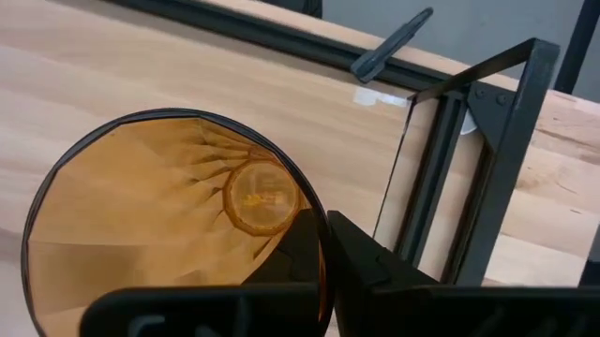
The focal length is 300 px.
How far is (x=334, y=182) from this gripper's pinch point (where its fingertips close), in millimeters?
149

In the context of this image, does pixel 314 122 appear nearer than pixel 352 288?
No

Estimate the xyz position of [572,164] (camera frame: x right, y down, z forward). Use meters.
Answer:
(0.269, -0.007, 0.296)

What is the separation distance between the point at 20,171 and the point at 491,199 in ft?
1.123

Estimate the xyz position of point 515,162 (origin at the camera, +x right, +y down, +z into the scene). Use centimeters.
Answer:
(8.7, -0.4, 12.1)

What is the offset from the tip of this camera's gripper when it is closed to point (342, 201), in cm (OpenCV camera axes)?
(2.7, 0.7, 14.8)

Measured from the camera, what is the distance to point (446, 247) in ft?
0.975

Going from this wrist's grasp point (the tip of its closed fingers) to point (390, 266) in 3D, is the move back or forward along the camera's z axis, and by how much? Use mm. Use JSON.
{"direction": "back", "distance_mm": 42}

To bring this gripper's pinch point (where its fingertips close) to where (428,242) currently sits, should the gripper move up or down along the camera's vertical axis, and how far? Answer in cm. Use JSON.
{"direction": "down", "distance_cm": 5.1}

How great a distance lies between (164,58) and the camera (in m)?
0.252

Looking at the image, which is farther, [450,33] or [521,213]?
[450,33]

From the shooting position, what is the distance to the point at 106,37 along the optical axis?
0.252m

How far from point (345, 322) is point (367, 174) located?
0.611 feet

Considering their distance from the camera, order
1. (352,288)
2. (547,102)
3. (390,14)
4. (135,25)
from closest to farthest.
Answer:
(352,288), (135,25), (547,102), (390,14)

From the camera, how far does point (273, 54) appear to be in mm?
284

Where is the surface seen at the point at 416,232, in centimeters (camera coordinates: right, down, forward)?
(11.2, 5.8, 28.7)

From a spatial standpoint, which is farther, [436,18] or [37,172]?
[436,18]

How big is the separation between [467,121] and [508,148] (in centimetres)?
17.8

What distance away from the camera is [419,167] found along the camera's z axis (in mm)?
294

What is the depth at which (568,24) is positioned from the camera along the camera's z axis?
111.7 cm

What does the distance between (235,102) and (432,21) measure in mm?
1139

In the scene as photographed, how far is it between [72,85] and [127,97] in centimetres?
4.7

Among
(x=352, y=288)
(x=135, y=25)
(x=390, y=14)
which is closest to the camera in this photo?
(x=352, y=288)

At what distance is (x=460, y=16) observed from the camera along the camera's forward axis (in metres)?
1.119

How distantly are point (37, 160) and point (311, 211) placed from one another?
0.894ft

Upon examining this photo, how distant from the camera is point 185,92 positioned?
25.4 cm

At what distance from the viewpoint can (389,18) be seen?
1116 mm
